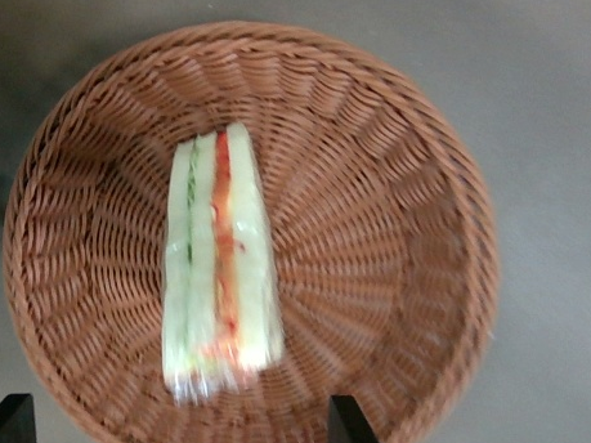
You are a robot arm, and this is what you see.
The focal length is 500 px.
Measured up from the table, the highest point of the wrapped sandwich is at 0.133 m.
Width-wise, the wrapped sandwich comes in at 0.055 m.
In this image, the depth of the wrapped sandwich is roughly 0.233 m.
